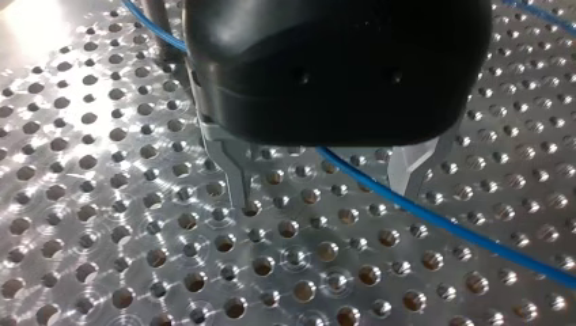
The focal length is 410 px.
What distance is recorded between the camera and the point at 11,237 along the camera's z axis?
179 millimetres

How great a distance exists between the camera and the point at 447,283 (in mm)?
174

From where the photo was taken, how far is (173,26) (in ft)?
0.838

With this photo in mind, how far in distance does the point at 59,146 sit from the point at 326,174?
13.3 cm

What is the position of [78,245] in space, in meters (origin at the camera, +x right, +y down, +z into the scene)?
(-0.092, 0.030, 0.178)

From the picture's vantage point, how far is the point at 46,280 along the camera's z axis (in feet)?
0.555

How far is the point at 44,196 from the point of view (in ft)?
0.623

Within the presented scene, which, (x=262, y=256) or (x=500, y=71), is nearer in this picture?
(x=262, y=256)

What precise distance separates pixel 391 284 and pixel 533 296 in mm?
58

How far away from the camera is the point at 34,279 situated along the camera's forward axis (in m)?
0.169

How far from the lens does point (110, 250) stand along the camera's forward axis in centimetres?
17.7

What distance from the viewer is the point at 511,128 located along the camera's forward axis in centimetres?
21.9

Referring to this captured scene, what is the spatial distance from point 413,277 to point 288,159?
0.079 meters

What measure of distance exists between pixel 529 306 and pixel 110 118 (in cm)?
21.3

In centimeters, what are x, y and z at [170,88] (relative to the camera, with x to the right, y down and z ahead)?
(-6.8, -4.8, 23.1)

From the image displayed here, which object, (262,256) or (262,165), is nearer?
(262,256)

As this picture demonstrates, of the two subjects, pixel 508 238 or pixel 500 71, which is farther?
pixel 500 71
